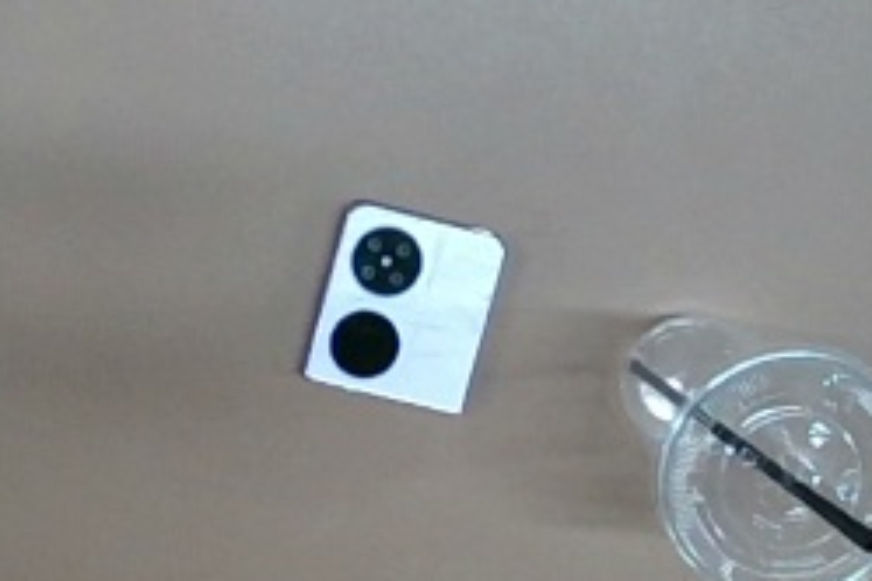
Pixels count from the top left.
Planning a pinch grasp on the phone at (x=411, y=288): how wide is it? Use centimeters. 7.3
